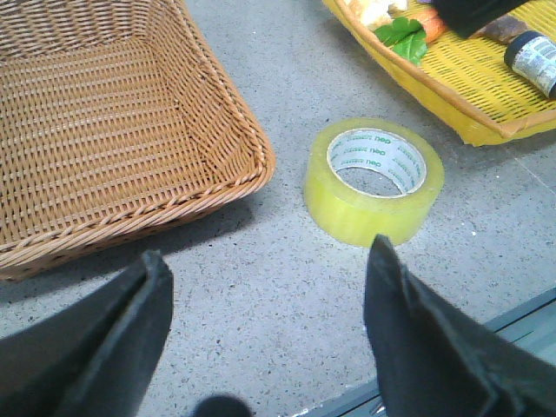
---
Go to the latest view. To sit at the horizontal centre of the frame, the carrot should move left.
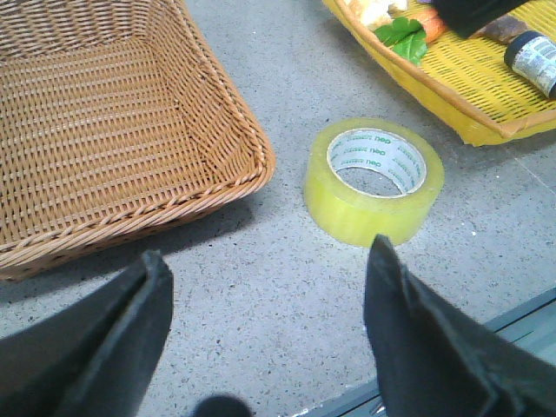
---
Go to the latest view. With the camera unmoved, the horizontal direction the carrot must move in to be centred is left.
